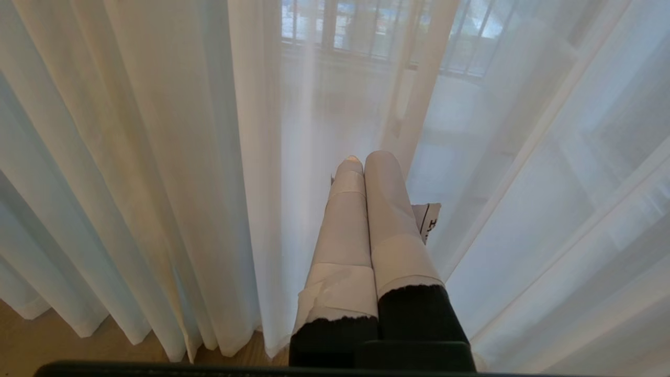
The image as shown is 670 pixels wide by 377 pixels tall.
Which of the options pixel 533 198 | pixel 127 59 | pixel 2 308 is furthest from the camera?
pixel 2 308

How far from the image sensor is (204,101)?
0.471 meters

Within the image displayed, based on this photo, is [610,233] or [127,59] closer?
[127,59]

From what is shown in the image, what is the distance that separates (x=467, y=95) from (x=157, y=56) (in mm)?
399

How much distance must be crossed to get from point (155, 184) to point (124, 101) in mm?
151

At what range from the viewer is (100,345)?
1.005 meters

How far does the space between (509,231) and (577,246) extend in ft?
0.406

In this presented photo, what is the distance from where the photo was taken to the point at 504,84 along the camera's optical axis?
43.1 cm

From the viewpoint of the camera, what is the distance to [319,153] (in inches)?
21.34

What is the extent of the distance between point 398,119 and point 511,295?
0.522m

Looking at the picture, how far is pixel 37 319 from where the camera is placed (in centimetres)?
103.6

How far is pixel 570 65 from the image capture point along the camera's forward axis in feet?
1.338

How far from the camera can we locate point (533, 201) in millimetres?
565

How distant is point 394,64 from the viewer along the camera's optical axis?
426 millimetres

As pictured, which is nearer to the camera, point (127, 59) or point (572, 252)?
point (127, 59)

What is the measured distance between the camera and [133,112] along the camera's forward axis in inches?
18.14

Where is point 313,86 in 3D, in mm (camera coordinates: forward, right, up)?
(468, -33, 144)

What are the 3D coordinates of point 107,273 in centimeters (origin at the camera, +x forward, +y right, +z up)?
(79.1, -54.5, -19.8)

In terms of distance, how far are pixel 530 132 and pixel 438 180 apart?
14.9 centimetres

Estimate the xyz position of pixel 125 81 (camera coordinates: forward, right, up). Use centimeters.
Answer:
(42.9, -27.3, 13.9)

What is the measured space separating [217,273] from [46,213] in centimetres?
34.0

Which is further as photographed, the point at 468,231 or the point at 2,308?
the point at 2,308

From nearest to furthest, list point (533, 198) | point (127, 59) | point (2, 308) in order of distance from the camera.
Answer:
1. point (127, 59)
2. point (533, 198)
3. point (2, 308)
